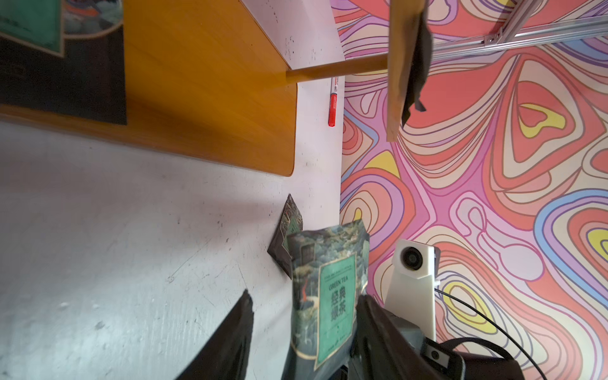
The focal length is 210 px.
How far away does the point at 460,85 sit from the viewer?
64.6 cm

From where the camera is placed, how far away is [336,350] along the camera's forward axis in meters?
0.12

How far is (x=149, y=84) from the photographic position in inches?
4.57

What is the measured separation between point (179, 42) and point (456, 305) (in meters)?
0.79

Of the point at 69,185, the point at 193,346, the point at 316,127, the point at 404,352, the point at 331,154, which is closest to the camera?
the point at 404,352

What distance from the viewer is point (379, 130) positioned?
0.72 meters

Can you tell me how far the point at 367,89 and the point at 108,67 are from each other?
767 millimetres

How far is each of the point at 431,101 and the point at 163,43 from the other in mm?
749

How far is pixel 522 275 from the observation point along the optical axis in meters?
0.55

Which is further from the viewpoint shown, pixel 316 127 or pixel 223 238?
pixel 316 127

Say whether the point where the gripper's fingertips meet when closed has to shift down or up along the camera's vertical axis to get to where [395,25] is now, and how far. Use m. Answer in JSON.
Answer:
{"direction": "up", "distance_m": 0.106}

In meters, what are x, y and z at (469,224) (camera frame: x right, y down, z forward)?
(0.468, 0.099, 0.604)

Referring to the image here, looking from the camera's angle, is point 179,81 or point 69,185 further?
point 179,81

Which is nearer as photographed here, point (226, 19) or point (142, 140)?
point (142, 140)

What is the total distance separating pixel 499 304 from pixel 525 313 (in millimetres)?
53

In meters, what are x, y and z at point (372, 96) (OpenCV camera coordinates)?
(0.235, -0.294, 0.737)

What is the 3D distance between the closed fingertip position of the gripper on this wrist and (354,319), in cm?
5.6

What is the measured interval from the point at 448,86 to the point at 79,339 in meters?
0.86

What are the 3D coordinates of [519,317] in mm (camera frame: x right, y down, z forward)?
(554, 317, 548)

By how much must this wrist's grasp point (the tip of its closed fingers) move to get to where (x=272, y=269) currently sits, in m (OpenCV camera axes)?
(-0.042, 0.048, 0.176)

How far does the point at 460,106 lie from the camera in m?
0.64

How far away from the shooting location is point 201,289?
166mm

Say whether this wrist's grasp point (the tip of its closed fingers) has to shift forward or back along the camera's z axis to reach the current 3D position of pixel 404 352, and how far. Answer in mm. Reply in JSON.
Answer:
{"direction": "back", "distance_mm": 33}

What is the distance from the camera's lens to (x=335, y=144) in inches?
23.08

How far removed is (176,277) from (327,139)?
420 millimetres

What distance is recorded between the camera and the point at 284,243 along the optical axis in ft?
0.95

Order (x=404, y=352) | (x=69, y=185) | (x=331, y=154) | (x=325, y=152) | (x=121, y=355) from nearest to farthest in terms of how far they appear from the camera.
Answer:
(x=404, y=352) → (x=69, y=185) → (x=121, y=355) → (x=325, y=152) → (x=331, y=154)
